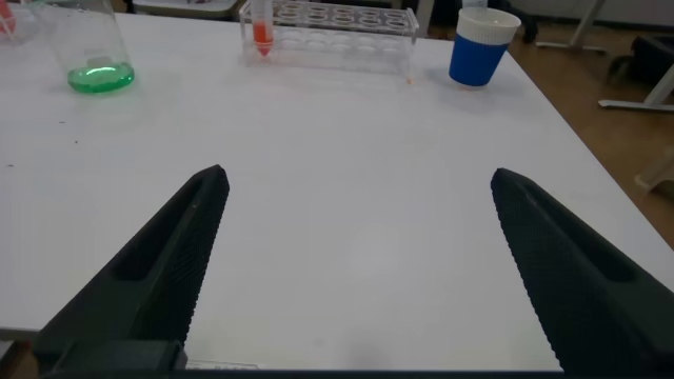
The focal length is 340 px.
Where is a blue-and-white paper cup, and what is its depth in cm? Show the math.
Location: (488, 25)
Opposite edges: (455, 42), (505, 51)
Size in pixels = √((505 − 455)² + (51 − 42)²) = 51 px
True size ≈ 6.4 cm
Depth = focal length × true size ÷ size in pixels = 340 × 6.4 ÷ 51 = 42.7 cm
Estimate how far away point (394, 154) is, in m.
0.368
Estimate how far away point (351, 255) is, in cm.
27.3
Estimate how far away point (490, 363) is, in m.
0.220
